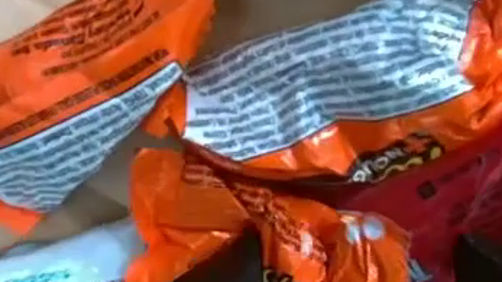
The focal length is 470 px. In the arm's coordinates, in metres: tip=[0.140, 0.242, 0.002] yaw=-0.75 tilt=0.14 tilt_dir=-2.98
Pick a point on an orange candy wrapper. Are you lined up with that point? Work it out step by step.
Orange candy wrapper: pixel (336, 252)
Where the gripper would land: (368, 250)
Error right in the picture ≈ -0.007 m
Error up in the picture ≈ 0.008 m
Picture right, in the arm's axes = (cos(yaw), sin(yaw)) = (cos(-0.75), sin(-0.75)) = (0.732, -0.682)
Picture up, in the arm's axes = (-sin(yaw), cos(yaw)) = (0.682, 0.732)
Move = error right · picture right + error up · picture up = -0.007 · (0.732, -0.682) + 0.008 · (0.682, 0.732) = (0.000, 0.011) m
Target = tip + move = (0.140, 0.242) + (0.000, 0.011) = (0.140, 0.253) m
Length of the move = √(0.000² + 0.011²) = 0.011 m
Lined up (within 0.02 m)? 0.011 < 0.02, so yes
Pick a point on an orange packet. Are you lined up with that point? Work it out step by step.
Orange packet: pixel (9, 132)
Where the gripper would land: (368, 250)
Error right in the picture ≈ -0.070 m
Error up in the picture ≈ 0.032 m
Picture right, in the arm's axes = (cos(yaw), sin(yaw)) = (cos(-0.75), sin(-0.75)) = (0.732, -0.682)
Picture up, in the arm's axes = (-sin(yaw), cos(yaw)) = (0.682, 0.732)
Move = error right · picture right + error up · picture up = -0.070 · (0.732, -0.682) + 0.032 · (0.682, 0.732) = (-0.029, 0.071) m
Target = tip + move = (0.140, 0.242) + (-0.029, 0.071) = (0.111, 0.313) m
Length of the move = √((-0.029)² + 0.071²) = 0.077 m
Lined up (within 0.02 m)? 0.077 ≥ 0.02, so no
